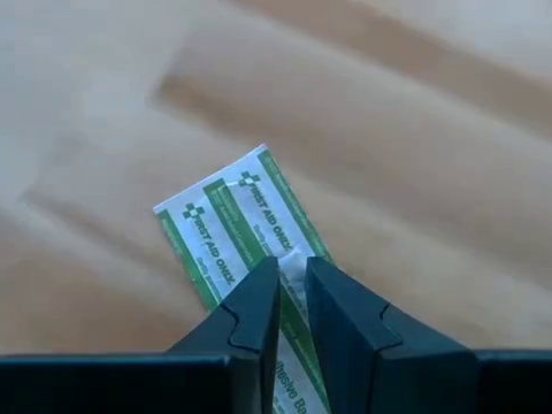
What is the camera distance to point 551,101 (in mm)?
121

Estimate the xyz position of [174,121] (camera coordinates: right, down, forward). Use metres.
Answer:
(-0.033, -0.028, 0.120)

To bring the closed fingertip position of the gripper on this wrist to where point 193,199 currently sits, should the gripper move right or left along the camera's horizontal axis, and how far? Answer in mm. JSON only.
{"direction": "left", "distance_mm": 32}

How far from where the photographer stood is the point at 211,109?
0.121 m

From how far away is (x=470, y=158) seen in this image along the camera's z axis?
11.8cm

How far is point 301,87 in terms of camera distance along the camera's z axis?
0.122 metres

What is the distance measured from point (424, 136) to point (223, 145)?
0.209 ft

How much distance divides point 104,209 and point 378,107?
0.093m

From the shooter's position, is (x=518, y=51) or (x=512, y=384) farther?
(x=518, y=51)

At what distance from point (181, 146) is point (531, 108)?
0.112 meters

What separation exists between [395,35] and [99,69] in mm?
99

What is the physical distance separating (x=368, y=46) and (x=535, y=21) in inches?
2.16

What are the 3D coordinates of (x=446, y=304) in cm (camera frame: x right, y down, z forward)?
(5.1, 2.9, 11.2)

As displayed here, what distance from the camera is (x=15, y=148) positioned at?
4.69 inches

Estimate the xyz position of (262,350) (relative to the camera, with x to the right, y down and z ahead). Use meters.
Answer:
(-0.002, 0.024, 0.061)

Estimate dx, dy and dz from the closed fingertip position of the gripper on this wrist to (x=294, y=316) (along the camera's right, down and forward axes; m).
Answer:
(-0.001, 0.014, 0.002)

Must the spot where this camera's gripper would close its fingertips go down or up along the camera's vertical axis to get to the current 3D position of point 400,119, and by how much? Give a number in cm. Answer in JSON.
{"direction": "up", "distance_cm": 4.7}

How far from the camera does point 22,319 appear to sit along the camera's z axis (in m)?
0.112

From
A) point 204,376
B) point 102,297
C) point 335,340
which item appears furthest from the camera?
point 102,297

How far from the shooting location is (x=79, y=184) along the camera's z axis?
0.385 ft

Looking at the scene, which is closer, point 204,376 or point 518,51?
point 204,376

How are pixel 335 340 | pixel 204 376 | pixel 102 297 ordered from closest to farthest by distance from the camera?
pixel 204 376
pixel 335 340
pixel 102 297

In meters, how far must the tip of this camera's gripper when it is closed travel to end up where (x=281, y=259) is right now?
0.007

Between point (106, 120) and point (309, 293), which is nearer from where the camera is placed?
point (309, 293)

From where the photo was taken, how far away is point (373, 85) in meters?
0.122

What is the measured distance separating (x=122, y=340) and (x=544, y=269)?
12.9 cm

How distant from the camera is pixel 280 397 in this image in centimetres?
10.8
